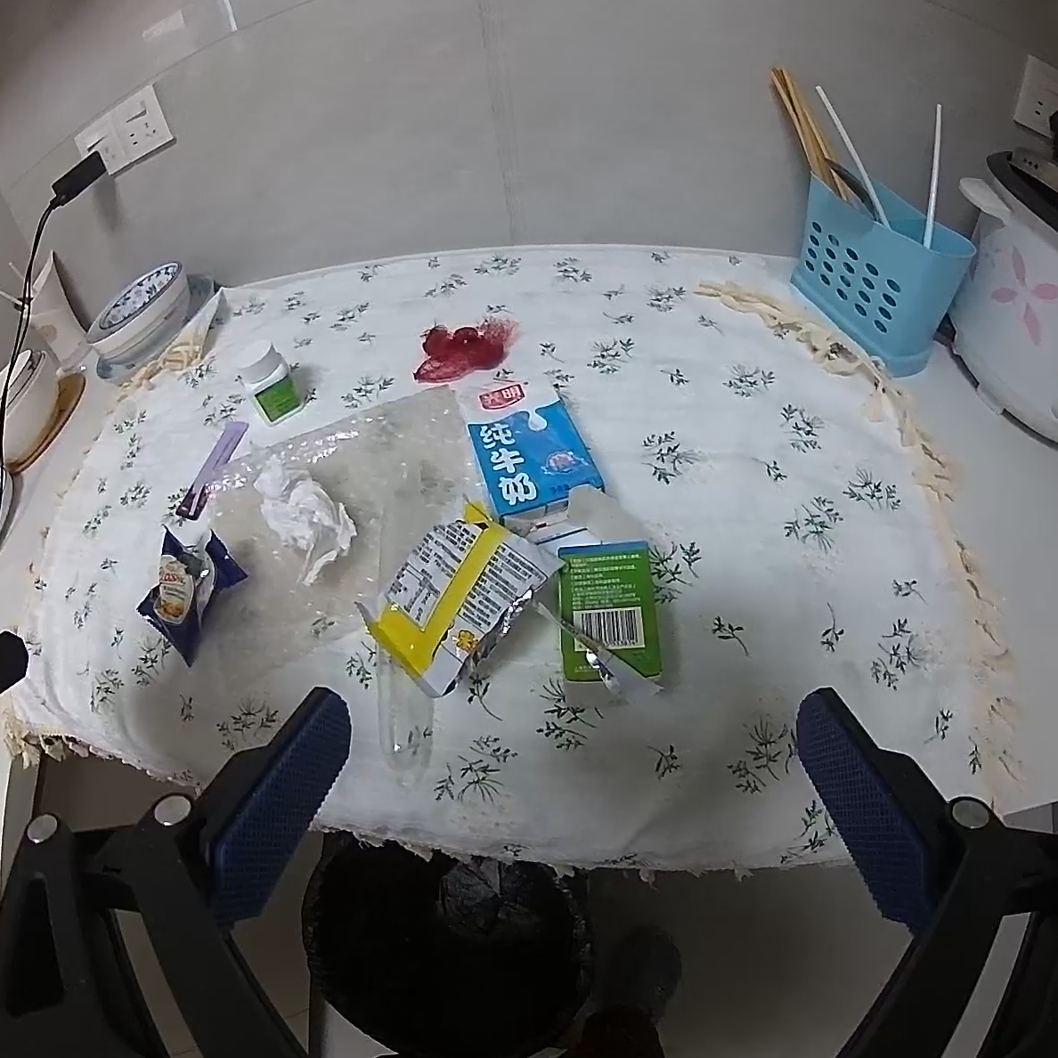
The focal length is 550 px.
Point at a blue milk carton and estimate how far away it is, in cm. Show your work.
Pixel: (533, 461)
Endpoints: (480, 468), (572, 422)
Size in pixels = √((572 - 480)² + (468 - 422)²) = 103 px
Actual size ≈ 6.6 cm
Distance from the camera = focal length × actual size / size in pixels = 550 × 6.6 / 103 = 35.2 cm
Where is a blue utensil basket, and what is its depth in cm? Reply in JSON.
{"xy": [876, 256], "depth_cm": 35.4}
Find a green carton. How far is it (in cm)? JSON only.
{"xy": [609, 608], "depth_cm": 26.8}
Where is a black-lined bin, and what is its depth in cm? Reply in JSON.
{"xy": [444, 942], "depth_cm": 55.7}
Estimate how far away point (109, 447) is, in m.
0.43
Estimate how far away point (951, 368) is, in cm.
42.2
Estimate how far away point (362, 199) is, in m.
0.48
